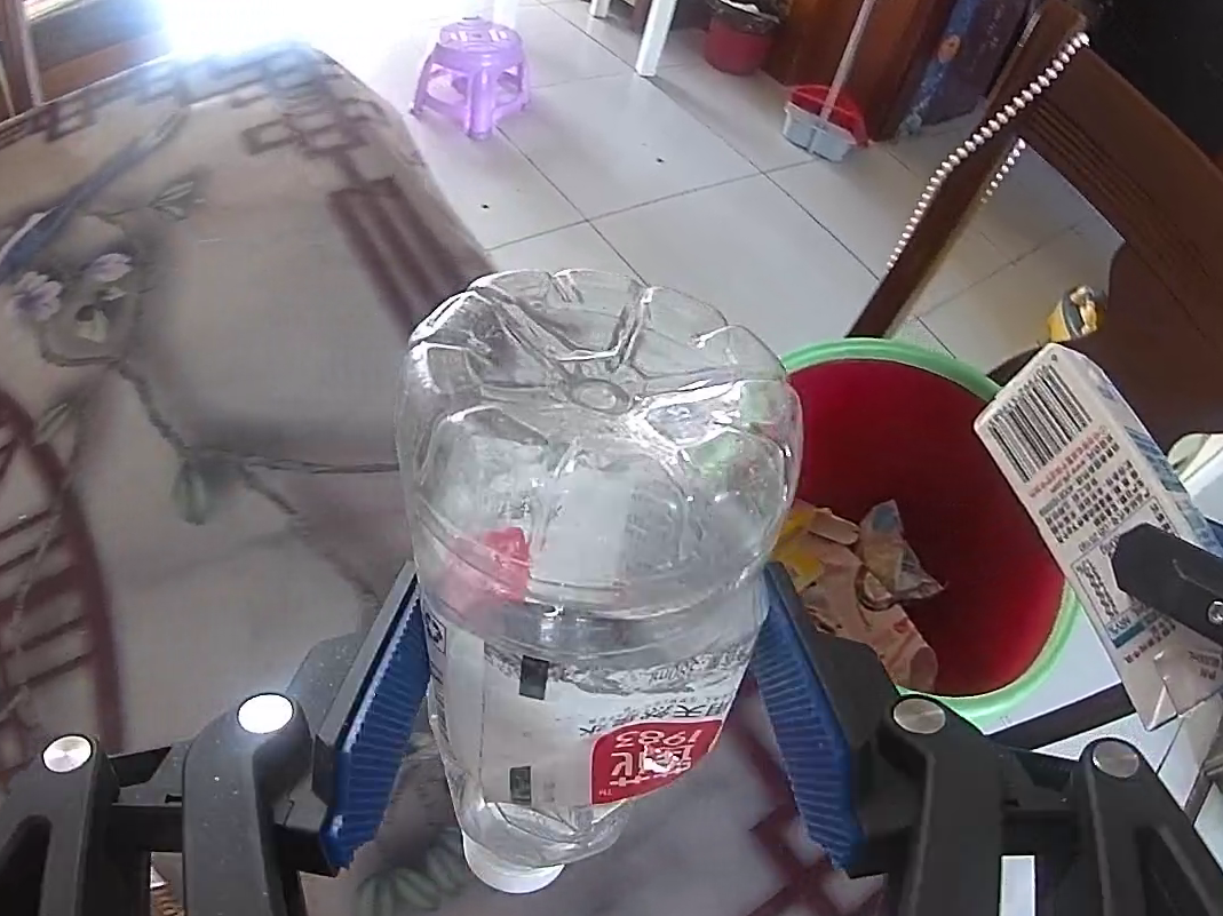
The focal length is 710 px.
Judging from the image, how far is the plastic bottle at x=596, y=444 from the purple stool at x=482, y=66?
175.8 centimetres
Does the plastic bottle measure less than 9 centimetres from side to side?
yes
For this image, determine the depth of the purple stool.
160.3 centimetres
